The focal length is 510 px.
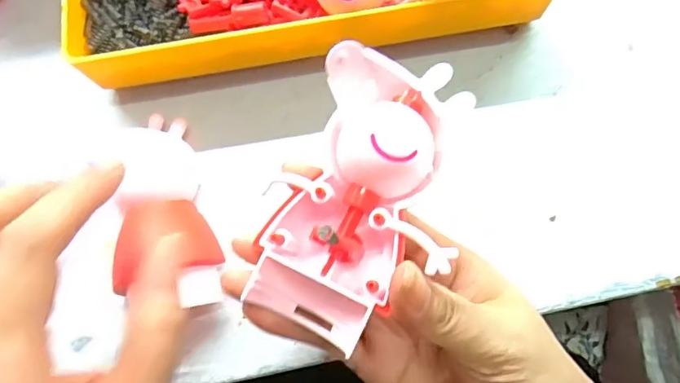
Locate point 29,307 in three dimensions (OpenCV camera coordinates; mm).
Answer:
(-93, 35, 154)

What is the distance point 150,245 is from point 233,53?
10.2 cm

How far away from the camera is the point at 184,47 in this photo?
0.817ft

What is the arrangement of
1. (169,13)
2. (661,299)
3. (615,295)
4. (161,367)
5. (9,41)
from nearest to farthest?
(161,367), (615,295), (169,13), (9,41), (661,299)

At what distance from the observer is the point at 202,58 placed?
0.836 feet

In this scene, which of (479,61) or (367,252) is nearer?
(367,252)

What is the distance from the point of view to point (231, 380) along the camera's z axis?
0.242 metres

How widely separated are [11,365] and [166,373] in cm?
4.7

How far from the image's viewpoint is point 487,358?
0.179 meters

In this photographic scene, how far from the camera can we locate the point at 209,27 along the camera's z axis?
25.2cm

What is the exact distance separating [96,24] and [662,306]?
0.397 meters

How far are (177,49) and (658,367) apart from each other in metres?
0.372

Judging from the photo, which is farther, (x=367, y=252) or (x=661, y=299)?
(x=661, y=299)

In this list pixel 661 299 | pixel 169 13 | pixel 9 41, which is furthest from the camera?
pixel 661 299

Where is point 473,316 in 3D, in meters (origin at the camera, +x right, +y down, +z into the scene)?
(0.047, 0.044, 0.180)

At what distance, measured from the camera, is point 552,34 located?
0.913 ft

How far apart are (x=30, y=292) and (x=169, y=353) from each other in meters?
0.049

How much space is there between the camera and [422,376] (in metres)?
0.211

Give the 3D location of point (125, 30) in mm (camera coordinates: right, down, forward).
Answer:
(-109, -82, 262)

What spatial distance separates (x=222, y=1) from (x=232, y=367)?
0.177 m

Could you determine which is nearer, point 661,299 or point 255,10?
point 255,10

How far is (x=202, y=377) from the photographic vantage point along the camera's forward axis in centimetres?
24.1

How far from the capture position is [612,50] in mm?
275
